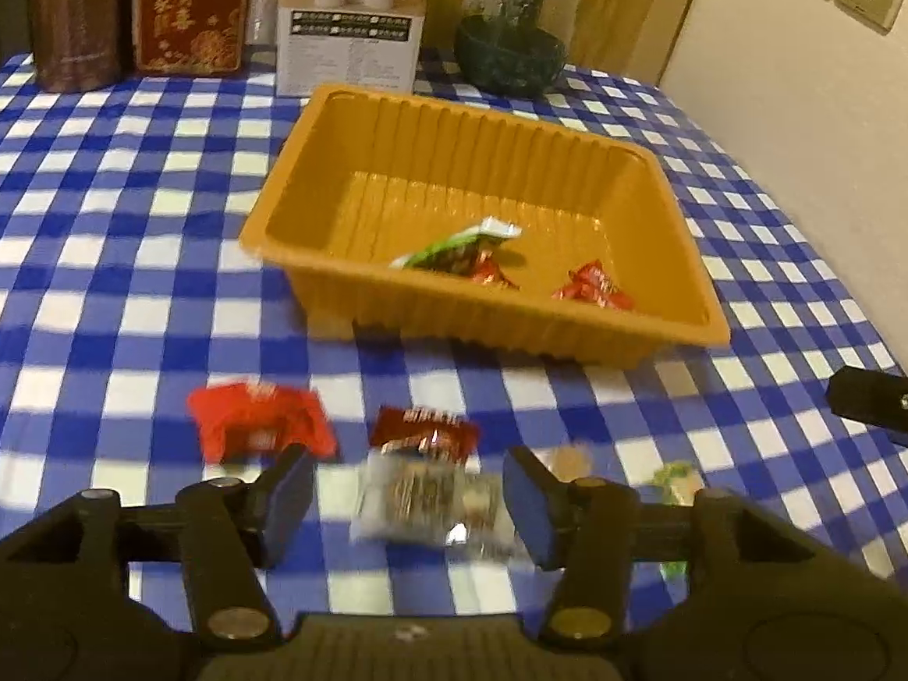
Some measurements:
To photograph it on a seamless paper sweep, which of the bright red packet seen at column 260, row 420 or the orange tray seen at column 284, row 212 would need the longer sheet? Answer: the orange tray
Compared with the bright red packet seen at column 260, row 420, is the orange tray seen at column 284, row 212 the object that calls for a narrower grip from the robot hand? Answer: no
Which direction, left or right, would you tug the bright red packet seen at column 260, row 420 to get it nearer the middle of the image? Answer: right
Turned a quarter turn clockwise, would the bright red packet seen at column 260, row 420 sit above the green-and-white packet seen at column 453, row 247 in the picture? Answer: yes
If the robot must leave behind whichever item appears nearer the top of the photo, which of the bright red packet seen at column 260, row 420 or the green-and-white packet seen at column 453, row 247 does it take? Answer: the bright red packet
